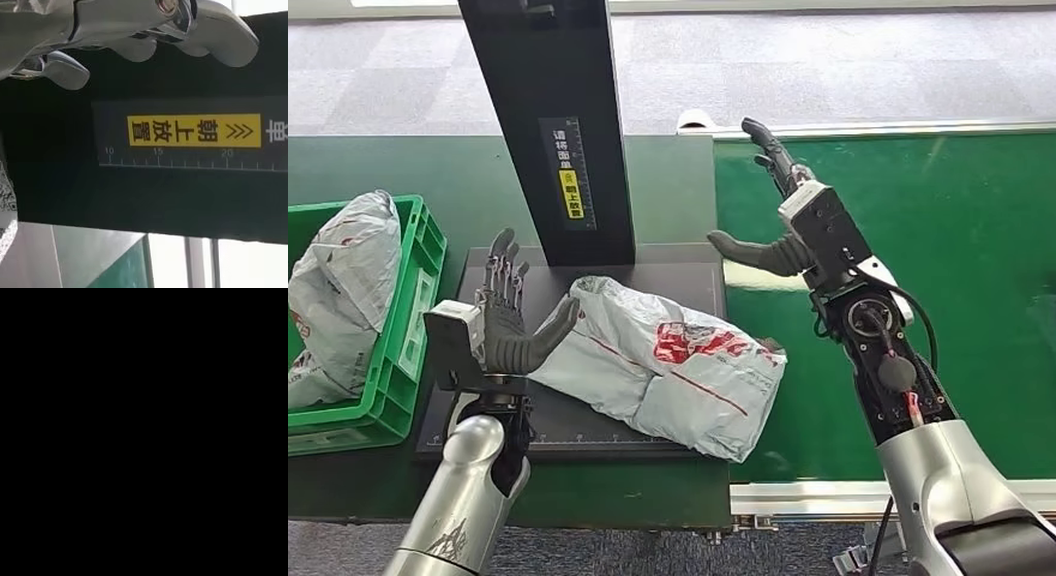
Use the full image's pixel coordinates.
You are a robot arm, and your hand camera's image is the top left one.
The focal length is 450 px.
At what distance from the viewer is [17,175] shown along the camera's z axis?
31.3cm

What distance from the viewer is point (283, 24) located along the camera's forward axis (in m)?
0.220

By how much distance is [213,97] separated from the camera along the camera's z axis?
0.242m

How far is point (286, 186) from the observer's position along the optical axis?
236 millimetres
